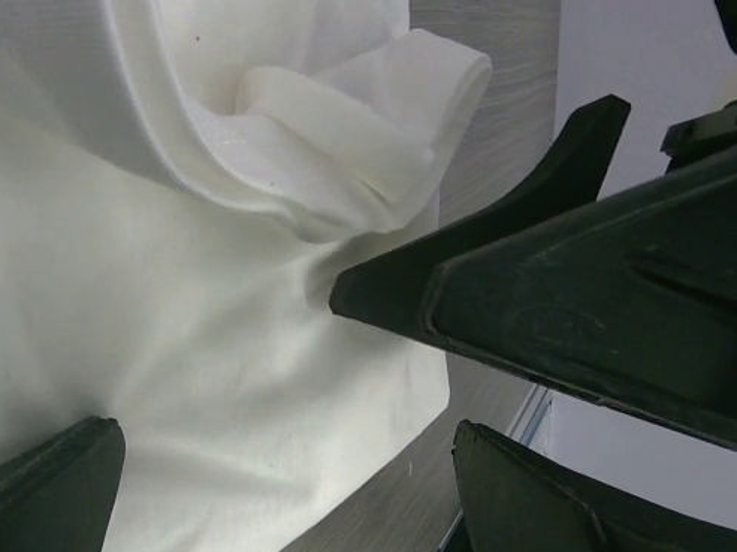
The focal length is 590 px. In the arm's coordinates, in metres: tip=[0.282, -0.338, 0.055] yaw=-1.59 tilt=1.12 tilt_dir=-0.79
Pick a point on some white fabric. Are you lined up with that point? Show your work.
White fabric: at (29, 276)
Where the gripper would land if lowered vertically: (196, 416)
Error right in the image ≈ -0.042 m
Error up in the image ≈ 0.040 m
Image right, in the arm's axes = (cos(yaw), sin(yaw)) = (cos(-1.59), sin(-1.59)) = (-0.019, -1.000)
Image up, in the arm's axes = (-sin(yaw), cos(yaw)) = (1.000, -0.019)
Move = error right × image right + error up × image up = -0.042 × (-0.019, -1.000) + 0.040 × (1.000, -0.019) = (0.041, 0.041) m
Target = tip + move = (0.282, -0.338) + (0.041, 0.041) = (0.323, -0.297) m
Distance to move = √(0.041² + 0.041²) = 0.058 m
Lined up (within 0.02 m)? 0.058 ≥ 0.02, so no
